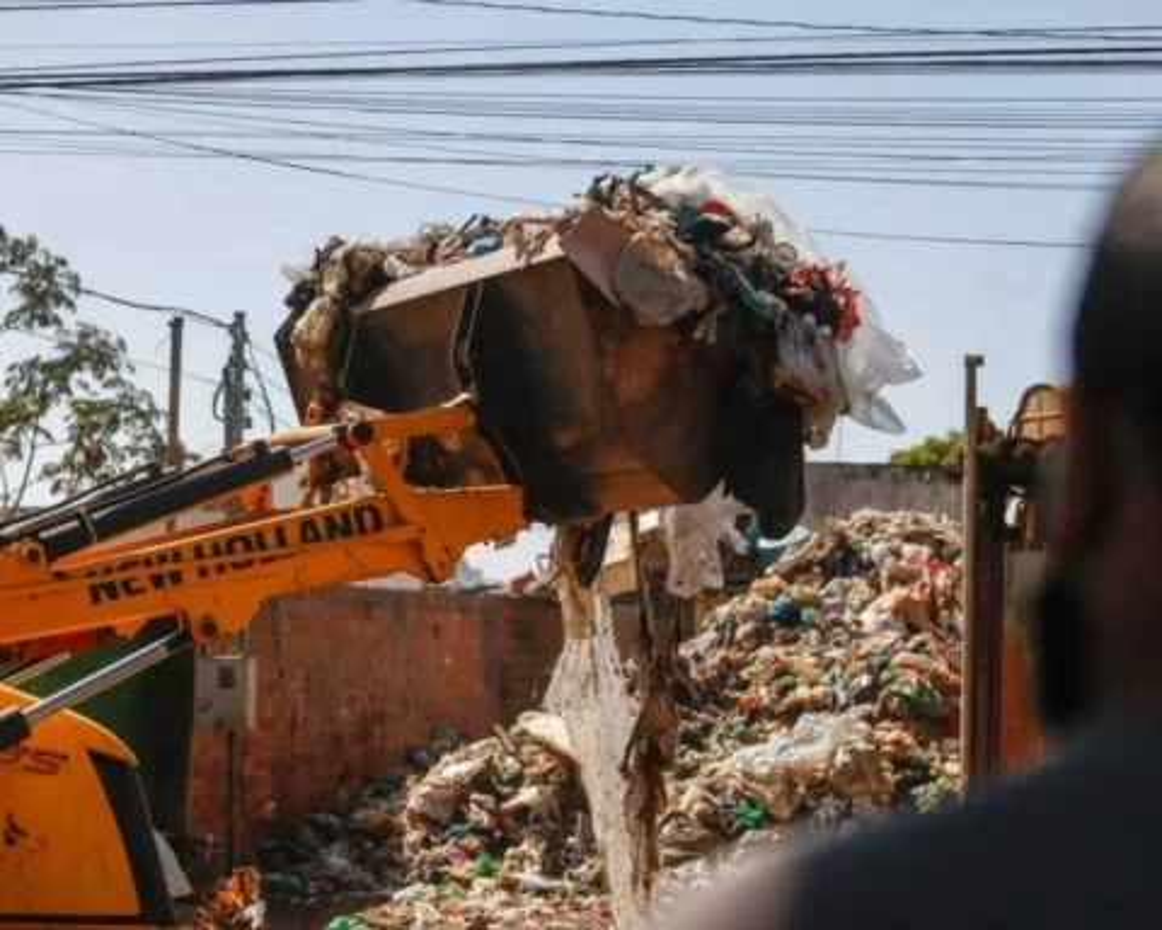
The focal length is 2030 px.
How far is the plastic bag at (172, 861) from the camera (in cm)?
882.0
